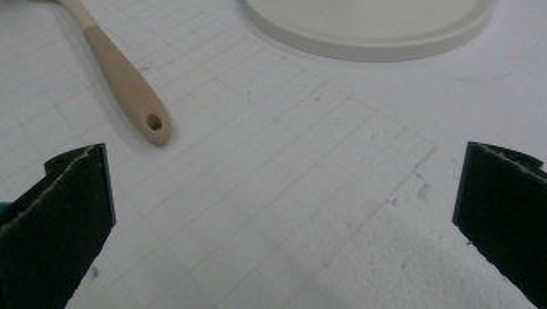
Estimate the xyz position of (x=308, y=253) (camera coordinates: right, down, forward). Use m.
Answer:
(0.015, 0.045, 0.166)

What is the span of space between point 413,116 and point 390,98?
19 millimetres

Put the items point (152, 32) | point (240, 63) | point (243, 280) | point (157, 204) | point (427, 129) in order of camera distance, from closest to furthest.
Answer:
point (243, 280) < point (157, 204) < point (427, 129) < point (240, 63) < point (152, 32)

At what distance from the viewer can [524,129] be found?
0.692 feet

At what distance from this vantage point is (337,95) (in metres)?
0.232

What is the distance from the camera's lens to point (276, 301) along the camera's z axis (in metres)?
0.153

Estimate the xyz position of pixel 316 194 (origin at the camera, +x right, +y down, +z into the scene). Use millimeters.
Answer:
(21, 20, 186)

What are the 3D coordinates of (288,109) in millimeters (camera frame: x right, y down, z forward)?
(9, -28, 225)

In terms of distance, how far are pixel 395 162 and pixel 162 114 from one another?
0.133 meters

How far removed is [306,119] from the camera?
0.719 ft

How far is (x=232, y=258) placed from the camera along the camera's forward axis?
16.4cm

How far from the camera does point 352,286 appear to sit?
15.7 centimetres

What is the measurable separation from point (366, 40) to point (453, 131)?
8.4 centimetres

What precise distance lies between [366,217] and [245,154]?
72 millimetres

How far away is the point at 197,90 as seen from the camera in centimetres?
23.7

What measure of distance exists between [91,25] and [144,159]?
0.142m

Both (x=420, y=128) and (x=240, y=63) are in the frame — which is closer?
(x=420, y=128)

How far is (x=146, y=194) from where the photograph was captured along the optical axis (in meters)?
0.186

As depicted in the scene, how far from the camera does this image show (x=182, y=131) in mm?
214

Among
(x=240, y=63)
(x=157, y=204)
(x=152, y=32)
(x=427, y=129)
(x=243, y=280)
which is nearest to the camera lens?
(x=243, y=280)

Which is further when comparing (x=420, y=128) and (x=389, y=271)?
(x=420, y=128)

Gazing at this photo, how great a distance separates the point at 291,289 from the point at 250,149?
0.081 m

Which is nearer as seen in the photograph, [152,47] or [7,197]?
[7,197]
